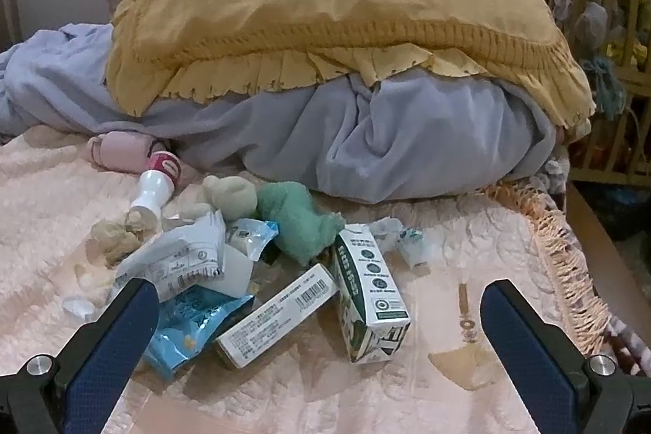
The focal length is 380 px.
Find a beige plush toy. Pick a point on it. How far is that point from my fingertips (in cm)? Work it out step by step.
Where the fingertips would meet: pixel (317, 279), depth ≈ 12.9 cm
Beige plush toy: pixel (228, 194), depth ≈ 35.2 cm
Forward = object depth - fingertip depth = 35.2 - 12.9 = 22.3 cm
Right of the fingertips ≈ -8.2 cm
Down from the fingertips ≈ -1.8 cm
Distance = √(forward² + right² + down²) = √(22.3² + (-8.2)² + (-1.8)²) = 23.8 cm
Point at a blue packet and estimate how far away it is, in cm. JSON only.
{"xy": [194, 321], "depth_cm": 28.2}
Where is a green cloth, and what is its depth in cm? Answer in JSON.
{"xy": [302, 218], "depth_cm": 34.7}
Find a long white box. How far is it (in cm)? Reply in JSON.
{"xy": [277, 324], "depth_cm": 26.2}
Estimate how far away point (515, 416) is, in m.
0.193
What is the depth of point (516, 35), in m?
0.360
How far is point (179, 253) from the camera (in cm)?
27.8
